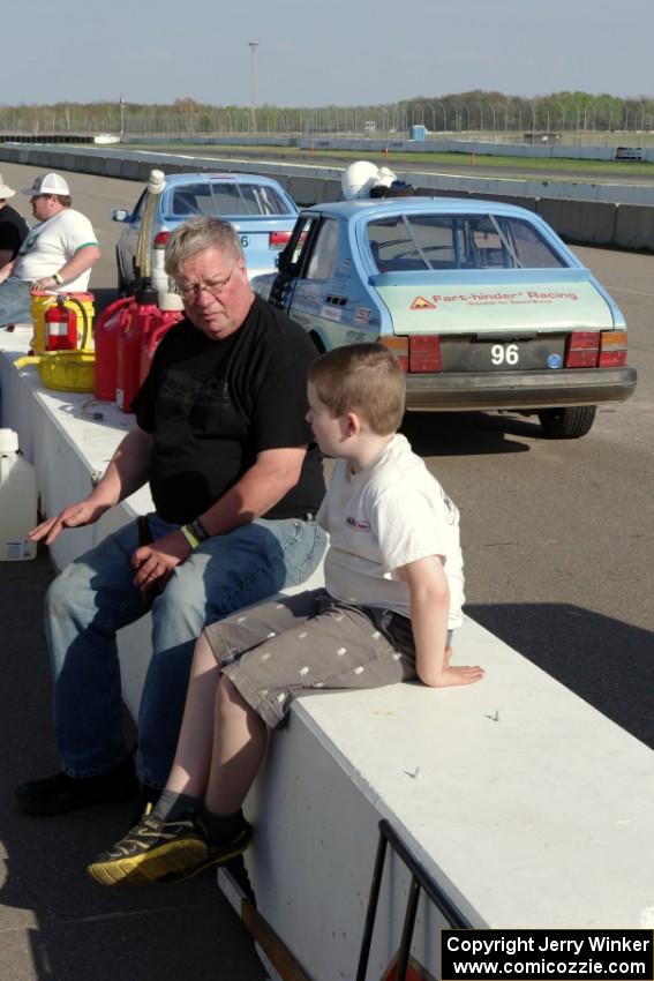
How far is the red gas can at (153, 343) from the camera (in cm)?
716.8
